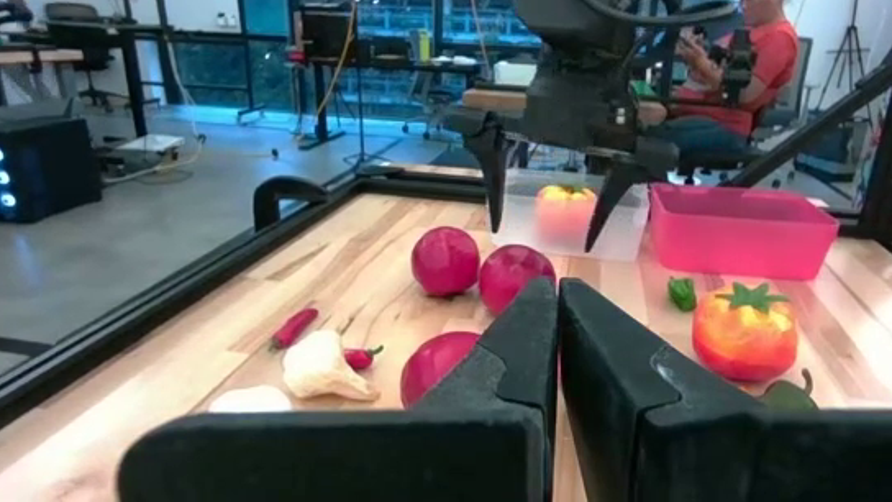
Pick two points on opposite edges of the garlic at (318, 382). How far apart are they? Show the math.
Actual span ≈ 3.6 cm
Endpoints: (299, 396), (346, 363)
Span in the image = √((346 − 299)² + (396 − 363)²) = 57 px
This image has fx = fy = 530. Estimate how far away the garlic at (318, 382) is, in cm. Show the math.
Depth = focal length × actual span ÷ span in the image = 530 × 3.6 ÷ 57 = 33.5 cm
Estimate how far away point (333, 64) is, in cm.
375.5
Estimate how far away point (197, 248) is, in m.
2.599
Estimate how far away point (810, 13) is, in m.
3.994
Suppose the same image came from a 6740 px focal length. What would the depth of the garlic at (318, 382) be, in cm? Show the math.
Depth = focal length × actual span ÷ span in the image = 6740 × 3.6 ÷ 57 = 425.7 cm
